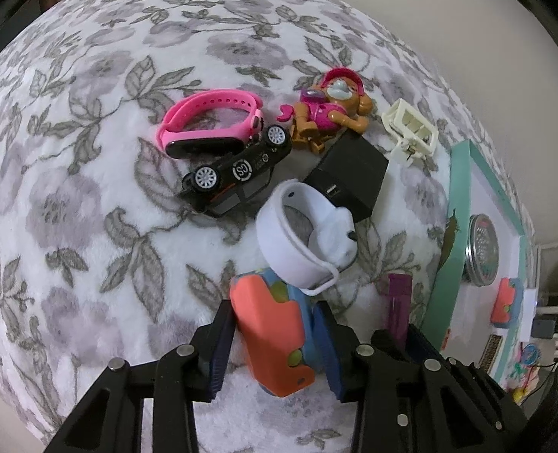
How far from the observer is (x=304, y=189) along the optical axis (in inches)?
5.12

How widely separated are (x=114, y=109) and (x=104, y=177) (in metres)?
0.057

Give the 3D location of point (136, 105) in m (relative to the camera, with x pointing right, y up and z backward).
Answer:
(-0.101, 0.090, -0.129)

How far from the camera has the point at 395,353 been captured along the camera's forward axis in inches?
4.30

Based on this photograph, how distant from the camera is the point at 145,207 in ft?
0.395

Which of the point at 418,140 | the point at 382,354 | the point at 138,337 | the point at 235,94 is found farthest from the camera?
the point at 418,140

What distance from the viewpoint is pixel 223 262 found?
127mm

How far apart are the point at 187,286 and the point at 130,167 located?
0.270 ft

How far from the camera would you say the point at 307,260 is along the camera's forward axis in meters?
0.098

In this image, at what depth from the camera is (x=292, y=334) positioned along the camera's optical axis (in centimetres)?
10.6

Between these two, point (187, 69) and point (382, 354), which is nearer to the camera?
point (382, 354)

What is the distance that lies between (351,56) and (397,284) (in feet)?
0.777

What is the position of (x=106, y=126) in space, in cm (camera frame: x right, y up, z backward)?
(-12.0, 7.5, -12.0)

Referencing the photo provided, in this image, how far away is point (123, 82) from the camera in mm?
129

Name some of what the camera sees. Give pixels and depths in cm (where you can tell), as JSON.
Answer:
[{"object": "orange-blue block", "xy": [269, 335], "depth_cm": 10.2}, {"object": "floral blanket", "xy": [83, 221], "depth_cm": 10.6}, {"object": "white band", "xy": [296, 233]}]

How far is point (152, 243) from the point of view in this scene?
0.118 metres

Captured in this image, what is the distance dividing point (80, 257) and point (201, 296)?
82 mm

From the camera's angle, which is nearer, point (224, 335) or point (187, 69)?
point (224, 335)
